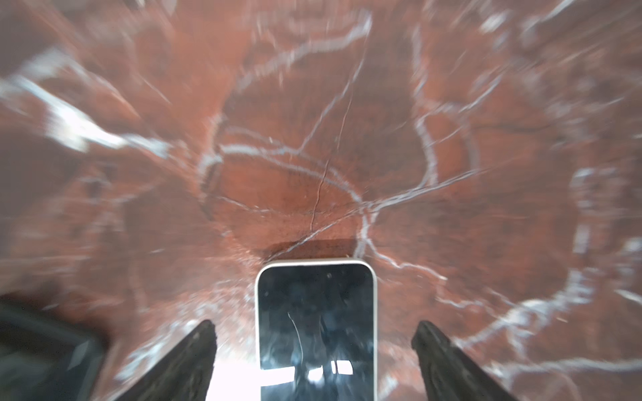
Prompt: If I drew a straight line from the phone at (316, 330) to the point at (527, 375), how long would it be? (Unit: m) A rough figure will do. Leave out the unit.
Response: 0.15

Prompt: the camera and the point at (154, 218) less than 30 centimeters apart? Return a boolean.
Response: true

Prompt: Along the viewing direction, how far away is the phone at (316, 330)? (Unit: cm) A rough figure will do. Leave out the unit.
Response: 14

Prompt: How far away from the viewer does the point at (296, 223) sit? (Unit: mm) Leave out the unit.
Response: 142

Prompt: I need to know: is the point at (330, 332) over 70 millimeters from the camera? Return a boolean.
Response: true

